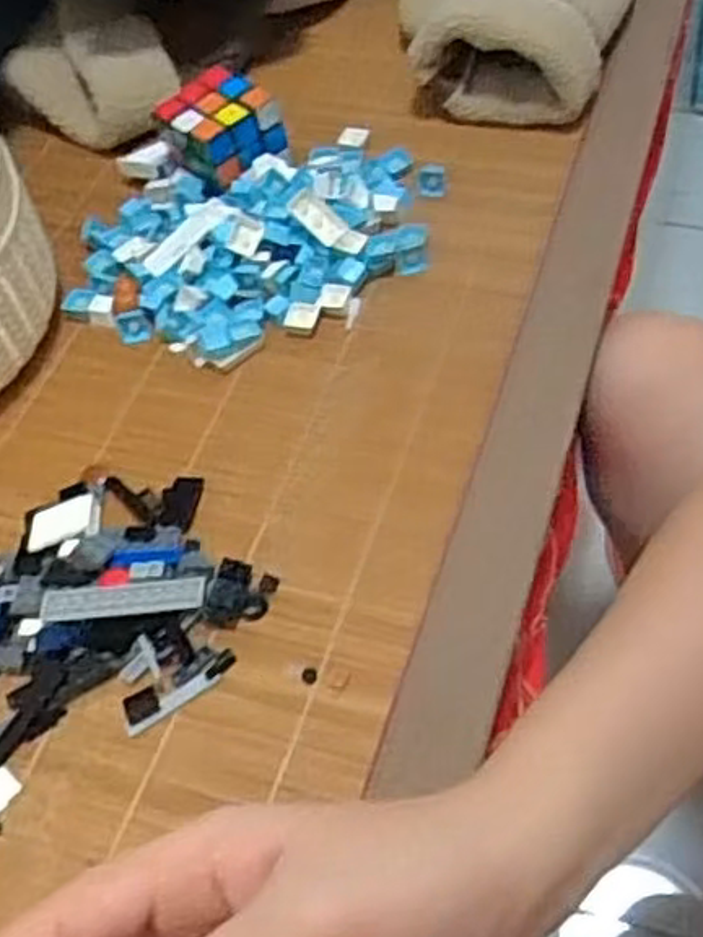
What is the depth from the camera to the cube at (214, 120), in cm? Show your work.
Edge pixels: (208, 67), (280, 156)
Actual size across the view ≈ 7.6 cm
Size in pixels = √((280 − 208)² + (156 − 67)²) = 114 px
Focal length ≈ 1000 px
Distance = focal length × actual size / size in pixels = 1000 × 7.6 / 114 = 66.7 cm
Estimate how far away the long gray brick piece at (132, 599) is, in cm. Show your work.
Edge pixels: (38, 607), (205, 593)
Actual size across the view ≈ 8.2 cm
Size in pixels = √((205 − 38)² + (607 − 593)²) = 168 px
Distance = focal length × actual size / size in pixels = 1000 × 8.2 / 168 = 48.8 cm
